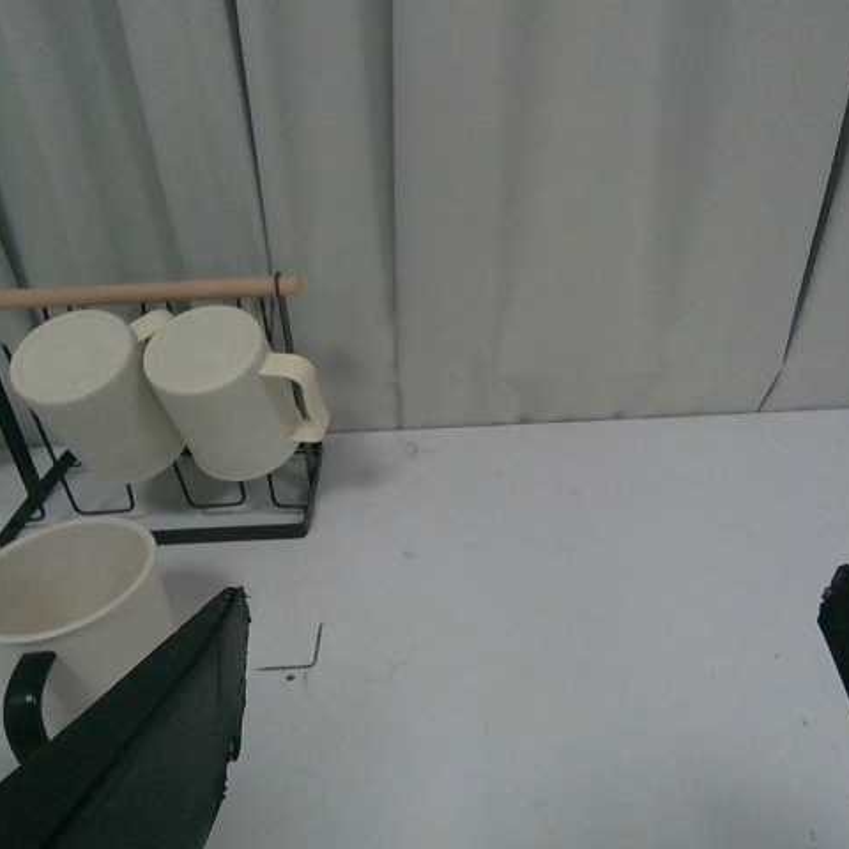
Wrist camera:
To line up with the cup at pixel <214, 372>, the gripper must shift left.
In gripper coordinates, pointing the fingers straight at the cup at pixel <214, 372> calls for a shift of 15.0 centimeters to the left and 11.0 centimeters down.
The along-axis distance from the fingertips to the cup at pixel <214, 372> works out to 30.7 centimeters.
